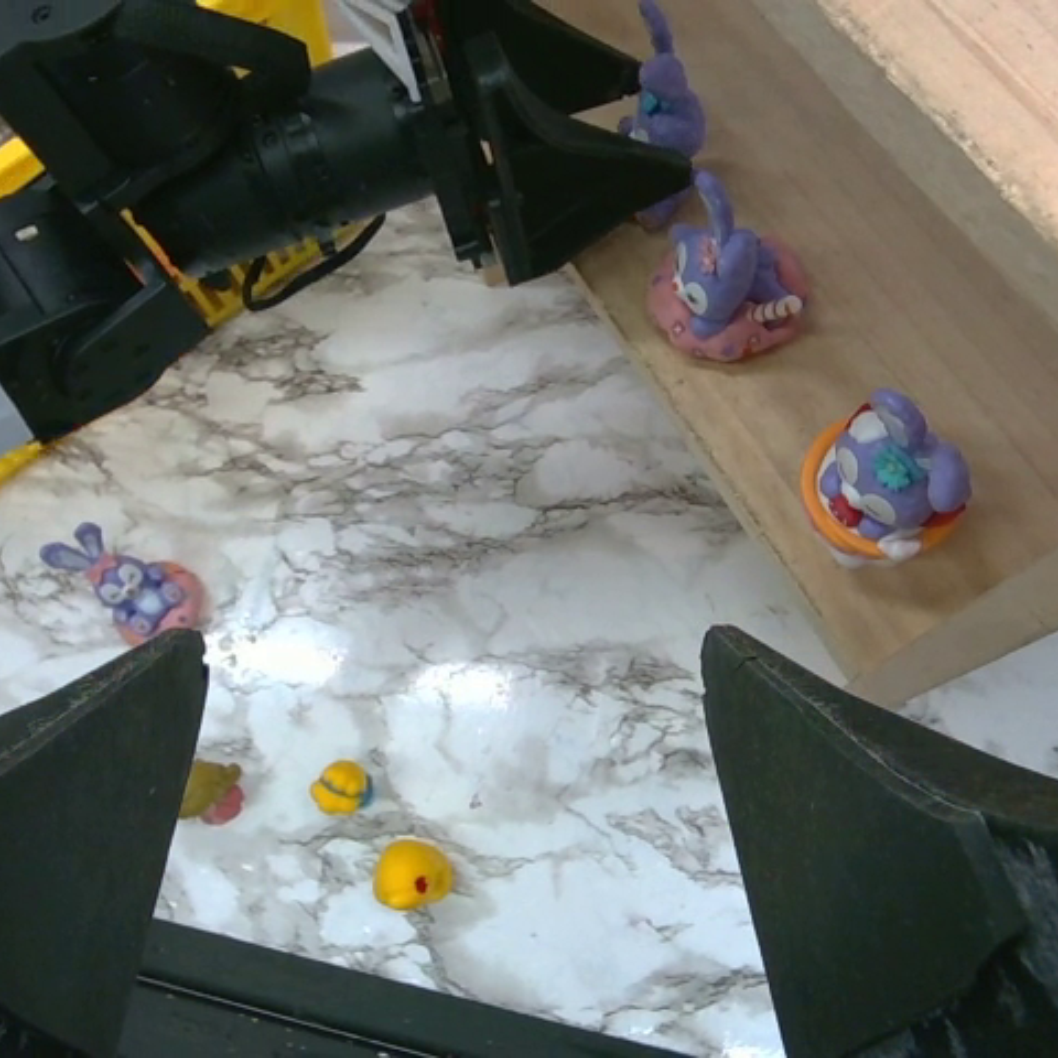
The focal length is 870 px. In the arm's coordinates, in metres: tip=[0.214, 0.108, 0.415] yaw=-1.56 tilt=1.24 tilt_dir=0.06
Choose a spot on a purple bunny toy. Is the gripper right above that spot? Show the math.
Purple bunny toy: pixel (671, 120)
Spot straight below the gripper: (584, 800)
Gap right in the image ≈ 0.065 m
Gap up in the image ≈ 0.243 m
Image right, in the arm's axes = (cos(yaw), sin(yaw)) = (cos(-1.56), sin(-1.56)) = (0.011, -1.000)
Image up, in the arm's axes = (-sin(yaw), cos(yaw)) = (1.000, 0.011)
Move = gap right * image right + gap up * image up = 0.065 * (0.011, -1.000) + 0.243 * (1.000, 0.011) = (0.244, -0.062) m
Goal = tip + move = (0.214, 0.108) + (0.244, -0.062) = (0.458, 0.046) m
Distance to move = sqrt(0.244^2 + (-0.062)^2) = 0.252 m
Lined up (within 0.02 m)? 0.252 >= 0.02, so no
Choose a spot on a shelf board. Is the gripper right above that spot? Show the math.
Shelf board: pixel (915, 314)
Spot straight below the gripper: (584, 800)
Gap right in the image ≈ 0.161 m
Gap up in the image ≈ 0.176 m
Image right, in the arm's axes = (cos(yaw), sin(yaw)) = (cos(-1.56), sin(-1.56)) = (0.011, -1.000)
Image up, in the arm's axes = (-sin(yaw), cos(yaw)) = (1.000, 0.011)
Move = gap right * image right + gap up * image up = 0.161 * (0.011, -1.000) + 0.176 * (1.000, 0.011) = (0.178, -0.159) m
Goal = tip + move = (0.214, 0.108) + (0.178, -0.159) = (0.392, -0.051) m
Distance to move = sqrt(0.178^2 + (-0.159)^2) = 0.239 m
Lined up (within 0.02 m)? 0.239 >= 0.02, so no
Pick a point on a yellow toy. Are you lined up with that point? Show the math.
Yellow toy: pixel (413, 871)
Spot straight below the gripper: (584, 800)
Gap right in the image ≈ -0.093 m
Gap up in the image ≈ -0.039 m
Image right, in the arm's axes = (cos(yaw), sin(yaw)) = (cos(-1.56), sin(-1.56)) = (0.011, -1.000)
Image up, in the arm's axes = (-sin(yaw), cos(yaw)) = (1.000, 0.011)
Move = gap right * image right + gap up * image up = -0.093 * (0.011, -1.000) + (-0.039) * (1.000, 0.011) = (-0.040, 0.093) m
Goal = tip + move = (0.214, 0.108) + (-0.040, 0.093) = (0.174, 0.201) m
Distance to move = sqrt((-0.040)^2 + 0.093^2) = 0.101 m
Lined up (within 0.02 m)? 0.101 >= 0.02, so no
